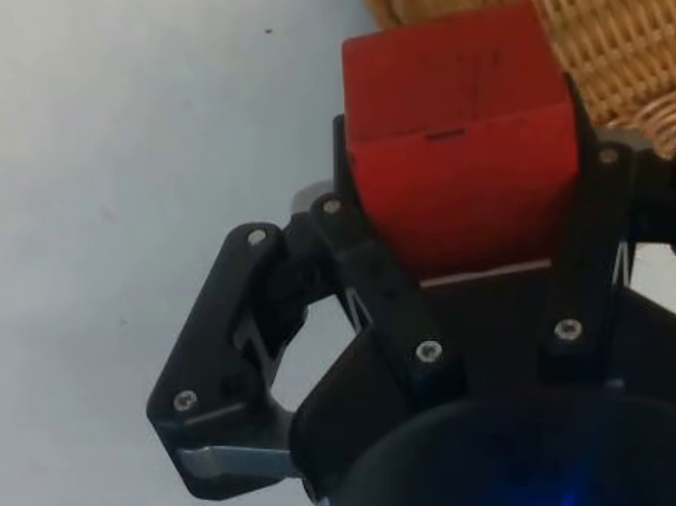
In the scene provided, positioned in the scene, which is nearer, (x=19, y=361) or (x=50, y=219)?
(x=50, y=219)

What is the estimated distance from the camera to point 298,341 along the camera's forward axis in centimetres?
49.6

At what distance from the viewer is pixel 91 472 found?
0.562 meters

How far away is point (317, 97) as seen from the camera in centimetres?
40.2

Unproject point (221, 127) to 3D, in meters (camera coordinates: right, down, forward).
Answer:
(-0.051, -0.055, 0.410)

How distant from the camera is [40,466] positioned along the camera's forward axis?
0.558 meters

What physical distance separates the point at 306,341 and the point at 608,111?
0.646 feet

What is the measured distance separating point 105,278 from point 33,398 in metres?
0.102

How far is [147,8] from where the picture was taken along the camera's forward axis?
0.375 m

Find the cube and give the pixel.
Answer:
[460, 128]

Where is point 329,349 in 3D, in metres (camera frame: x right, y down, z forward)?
(-0.005, 0.052, 0.500)

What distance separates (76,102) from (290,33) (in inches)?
3.82

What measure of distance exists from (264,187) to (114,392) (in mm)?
164

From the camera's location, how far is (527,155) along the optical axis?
0.171 metres

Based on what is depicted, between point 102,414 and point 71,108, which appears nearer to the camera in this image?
point 71,108

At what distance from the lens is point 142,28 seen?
380 mm

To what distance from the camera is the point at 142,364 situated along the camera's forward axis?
504 mm
